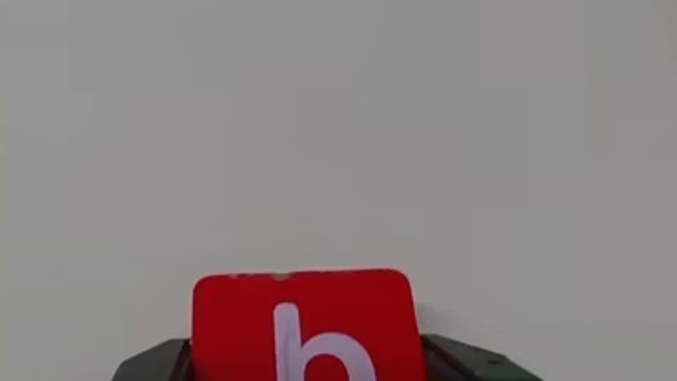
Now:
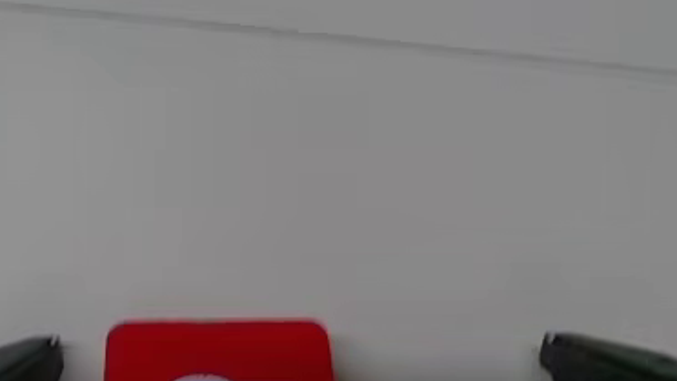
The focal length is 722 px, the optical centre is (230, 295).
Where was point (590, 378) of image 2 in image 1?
on the gripper
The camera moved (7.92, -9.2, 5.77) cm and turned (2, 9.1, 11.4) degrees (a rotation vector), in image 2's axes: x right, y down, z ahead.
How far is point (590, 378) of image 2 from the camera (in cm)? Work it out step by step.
In image 1: it moves with the camera, so can't triangulate
Depth ~ 8.7 cm
